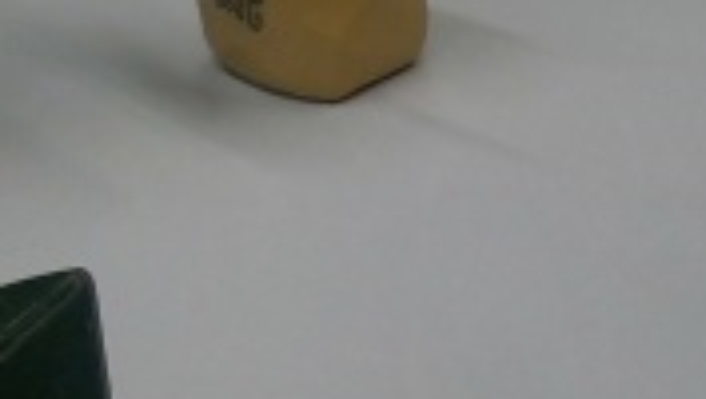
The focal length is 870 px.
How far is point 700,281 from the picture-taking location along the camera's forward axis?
0.207 metres

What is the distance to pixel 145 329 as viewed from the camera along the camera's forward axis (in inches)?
8.36

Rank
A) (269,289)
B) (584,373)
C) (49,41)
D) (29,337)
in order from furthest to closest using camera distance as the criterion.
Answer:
(49,41) > (269,289) > (584,373) > (29,337)

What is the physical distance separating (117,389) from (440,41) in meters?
0.198

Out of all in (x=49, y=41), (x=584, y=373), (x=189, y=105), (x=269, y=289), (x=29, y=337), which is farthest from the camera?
(x=49, y=41)

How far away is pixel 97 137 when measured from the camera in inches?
11.69

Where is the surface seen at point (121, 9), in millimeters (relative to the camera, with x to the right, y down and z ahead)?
(-97, -80, 394)

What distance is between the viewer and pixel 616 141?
269mm

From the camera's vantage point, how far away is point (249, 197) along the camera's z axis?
0.847ft

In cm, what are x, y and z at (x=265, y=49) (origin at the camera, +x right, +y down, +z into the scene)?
(-2.8, -4.9, 30.2)

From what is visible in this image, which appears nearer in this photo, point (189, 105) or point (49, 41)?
point (189, 105)

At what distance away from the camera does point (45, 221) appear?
256mm

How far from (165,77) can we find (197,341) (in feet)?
0.497

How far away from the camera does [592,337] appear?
194 millimetres

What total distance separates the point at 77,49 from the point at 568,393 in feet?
0.837

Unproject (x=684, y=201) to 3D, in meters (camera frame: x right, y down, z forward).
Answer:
(0.094, 0.000, 0.237)

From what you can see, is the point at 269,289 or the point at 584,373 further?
the point at 269,289

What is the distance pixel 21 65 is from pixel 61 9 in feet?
0.184

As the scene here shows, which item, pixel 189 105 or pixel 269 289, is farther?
pixel 189 105

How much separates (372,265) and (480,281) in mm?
29

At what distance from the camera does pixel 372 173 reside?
26.4 centimetres

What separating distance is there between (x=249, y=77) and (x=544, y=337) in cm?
16.4

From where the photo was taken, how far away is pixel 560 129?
0.278 m
